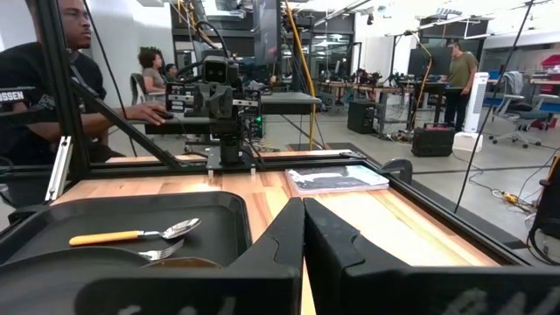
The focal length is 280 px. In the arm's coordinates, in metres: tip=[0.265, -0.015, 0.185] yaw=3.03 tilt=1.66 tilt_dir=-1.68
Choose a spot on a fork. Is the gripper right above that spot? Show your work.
Fork: at (164, 253)
Where the gripper would land: below the picture
Gap right in the picture ≈ -0.170 m
Gap up in the picture ≈ 0.260 m
Picture right, in the arm's axes = (cos(yaw), sin(yaw)) = (cos(3.03), sin(3.03)) = (-0.994, 0.111)
Picture up, in the arm's axes = (-sin(yaw), cos(yaw)) = (-0.111, -0.994)
Move = gap right × picture right + gap up × picture up = -0.170 × (-0.994, 0.111) + 0.260 × (-0.111, -0.994) = (0.140, -0.277) m
New position = tip + move = (0.265, -0.015) + (0.140, -0.277) = (0.405, -0.292) m
Distance to move = √(0.140² + (-0.277)²) = 0.310 m
Lined up (within 0.02 m)? 0.310 ≥ 0.02, so no
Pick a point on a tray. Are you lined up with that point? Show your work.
Tray: at (219, 241)
Where the gripper would land: below the picture
Gap right in the picture ≈ -0.097 m
Gap up in the picture ≈ 0.296 m
Picture right, in the arm's axes = (cos(yaw), sin(yaw)) = (cos(3.03), sin(3.03)) = (-0.994, 0.111)
Picture up, in the arm's axes = (-sin(yaw), cos(yaw)) = (-0.111, -0.994)
Move = gap right × picture right + gap up × picture up = -0.097 × (-0.994, 0.111) + 0.296 × (-0.111, -0.994) = (0.064, -0.305) m
New position = tip + move = (0.265, -0.015) + (0.064, -0.305) = (0.329, -0.320) m
Distance to move = √(0.064² + (-0.305)²) = 0.312 m
Lined up (within 0.02 m)? 0.312 ≥ 0.02, so no
